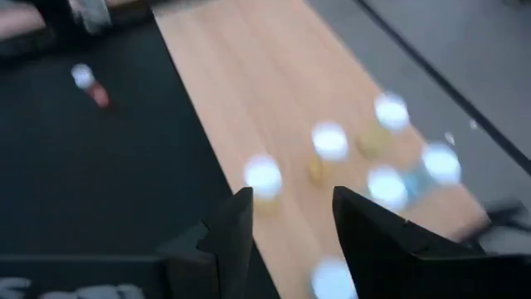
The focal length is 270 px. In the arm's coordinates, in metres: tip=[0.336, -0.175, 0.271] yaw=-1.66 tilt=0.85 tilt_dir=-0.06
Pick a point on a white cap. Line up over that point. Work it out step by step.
White cap: pixel (328, 136)
Going straight down, the gripper lands at: (283, 247)
Offset right in the image: about 0.034 m
Offset up in the image: about 0.070 m
Image right, in the arm's axes = (cos(yaw), sin(yaw)) = (cos(-1.66), sin(-1.66)) = (-0.089, -0.996)
Image up, in the arm's axes = (-sin(yaw), cos(yaw)) = (0.996, -0.089)
Move = offset right * image right + offset up * image up = 0.034 * (-0.089, -0.996) + 0.070 * (0.996, -0.089) = (0.067, -0.040) m
Goal = tip + move = (0.336, -0.175) + (0.067, -0.040) = (0.403, -0.215) m
Length of the move = sqrt(0.067^2 + (-0.040)^2) = 0.078 m
Lined up to begin with (within 0.02 m)? 0.078 >= 0.02, so no
